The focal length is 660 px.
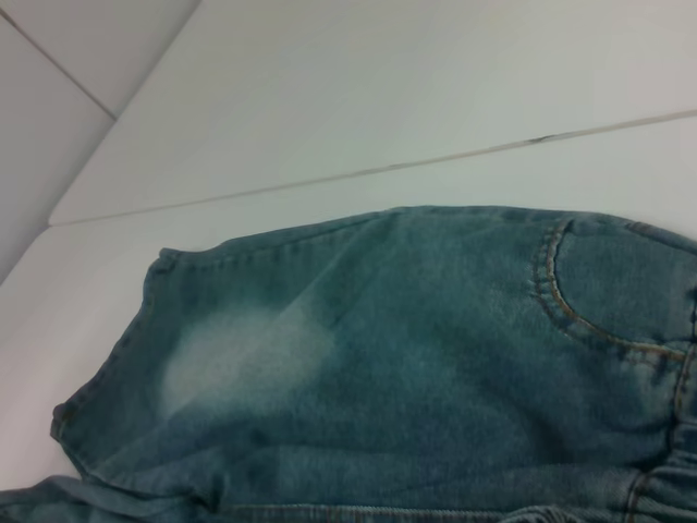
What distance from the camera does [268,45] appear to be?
792mm

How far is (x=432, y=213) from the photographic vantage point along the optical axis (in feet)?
1.267

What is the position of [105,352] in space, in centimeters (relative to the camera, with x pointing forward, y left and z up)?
(57.5, 21.7, -7.7)

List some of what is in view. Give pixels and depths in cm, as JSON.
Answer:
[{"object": "pocket", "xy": [609, 283], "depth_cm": 29.6}]

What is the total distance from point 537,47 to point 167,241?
376mm

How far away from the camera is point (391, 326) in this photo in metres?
0.371

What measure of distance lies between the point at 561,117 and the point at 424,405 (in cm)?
20.1

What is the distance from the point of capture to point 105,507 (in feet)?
1.315

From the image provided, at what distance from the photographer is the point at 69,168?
36.32 inches

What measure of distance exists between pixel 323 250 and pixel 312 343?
0.078m

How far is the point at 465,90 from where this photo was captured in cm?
48.6

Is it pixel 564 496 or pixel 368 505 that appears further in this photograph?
pixel 368 505

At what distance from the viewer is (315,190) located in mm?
532

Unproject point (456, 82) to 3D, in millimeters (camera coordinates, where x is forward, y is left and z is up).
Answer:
(500, -76, 136)

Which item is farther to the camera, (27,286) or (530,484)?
(27,286)

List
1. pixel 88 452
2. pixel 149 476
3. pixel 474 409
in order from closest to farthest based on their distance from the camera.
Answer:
pixel 474 409, pixel 149 476, pixel 88 452

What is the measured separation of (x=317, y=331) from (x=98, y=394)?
22.2 centimetres

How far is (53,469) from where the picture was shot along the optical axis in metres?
0.511
